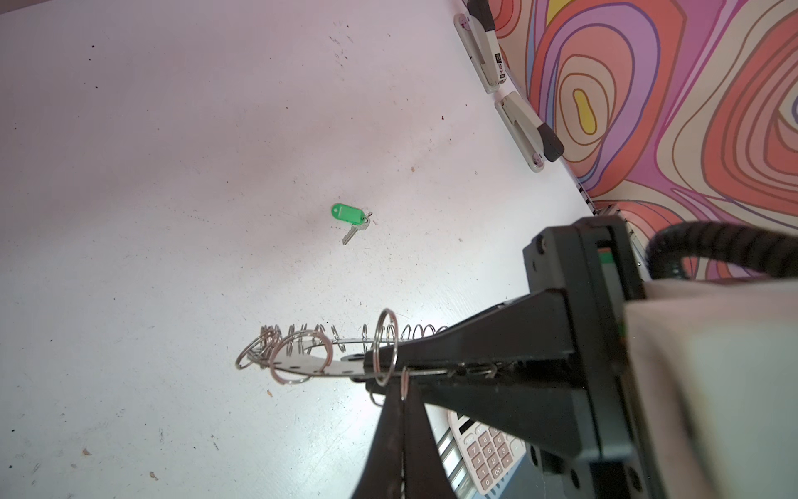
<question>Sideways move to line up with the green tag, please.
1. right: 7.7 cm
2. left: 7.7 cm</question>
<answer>2. left: 7.7 cm</answer>
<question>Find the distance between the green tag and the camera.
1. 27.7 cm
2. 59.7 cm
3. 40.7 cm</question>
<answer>3. 40.7 cm</answer>
